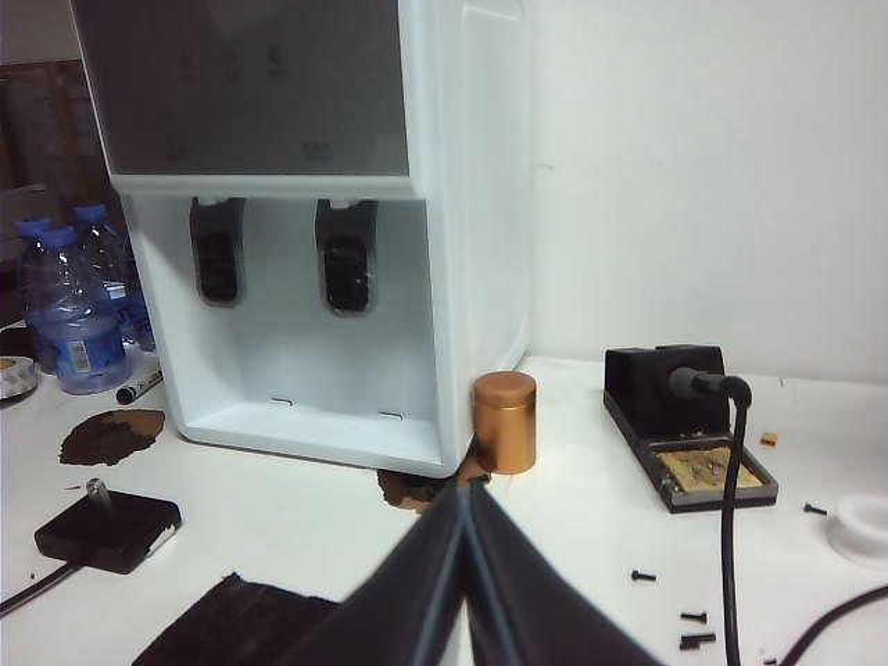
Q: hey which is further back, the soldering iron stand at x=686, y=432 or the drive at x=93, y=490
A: It's the soldering iron stand.
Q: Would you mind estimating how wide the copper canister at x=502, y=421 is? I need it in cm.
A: Just about 4.7 centimetres.
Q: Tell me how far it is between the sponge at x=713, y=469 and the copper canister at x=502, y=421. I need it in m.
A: Estimated: 0.149 metres.
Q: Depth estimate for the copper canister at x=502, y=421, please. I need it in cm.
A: It's roughly 45.2 centimetres from the lens.
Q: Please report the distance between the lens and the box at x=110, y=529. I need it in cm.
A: It's roughly 39.6 centimetres from the lens.
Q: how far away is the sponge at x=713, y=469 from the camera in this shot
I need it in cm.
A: 44.0 centimetres.
